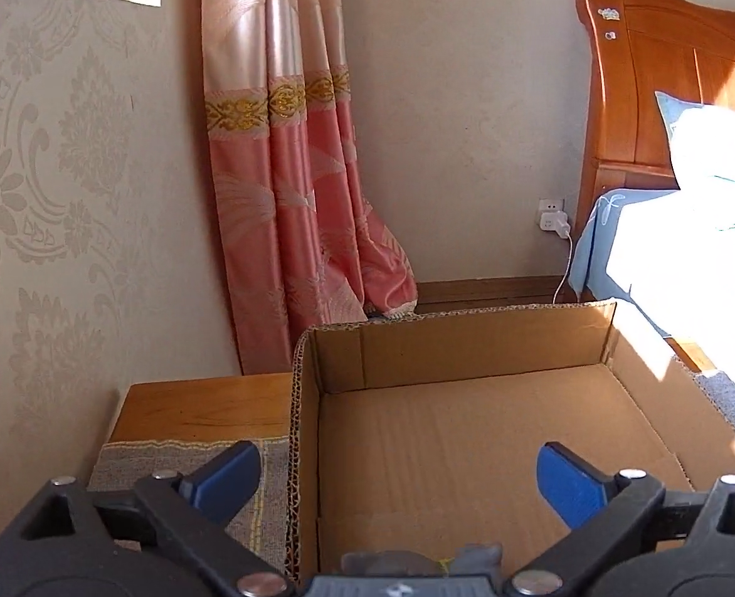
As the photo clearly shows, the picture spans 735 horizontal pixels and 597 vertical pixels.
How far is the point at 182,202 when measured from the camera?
0.625 m

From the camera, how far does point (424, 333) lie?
335 millimetres

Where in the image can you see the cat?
(421,562)

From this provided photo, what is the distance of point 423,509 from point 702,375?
0.988 feet

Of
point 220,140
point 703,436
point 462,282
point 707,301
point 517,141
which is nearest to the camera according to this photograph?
point 703,436

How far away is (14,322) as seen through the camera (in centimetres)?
24.8

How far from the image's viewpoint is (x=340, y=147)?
904mm

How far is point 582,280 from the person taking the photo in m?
1.249

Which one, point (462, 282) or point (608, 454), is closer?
point (608, 454)

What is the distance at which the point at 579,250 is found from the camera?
1.237 metres

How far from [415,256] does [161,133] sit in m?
1.004

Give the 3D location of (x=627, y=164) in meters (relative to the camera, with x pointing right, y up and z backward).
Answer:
(0.717, 0.391, -1.128)

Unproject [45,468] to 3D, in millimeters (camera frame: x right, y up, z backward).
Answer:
(-231, -113, -256)

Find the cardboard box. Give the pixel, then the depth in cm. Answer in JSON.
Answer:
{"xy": [606, 330], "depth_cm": 35.0}

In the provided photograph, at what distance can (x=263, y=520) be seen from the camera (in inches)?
10.56

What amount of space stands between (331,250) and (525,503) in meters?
0.809

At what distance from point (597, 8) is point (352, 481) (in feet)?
4.391

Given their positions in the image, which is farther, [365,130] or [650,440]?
[365,130]

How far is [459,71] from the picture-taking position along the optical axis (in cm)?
118.4
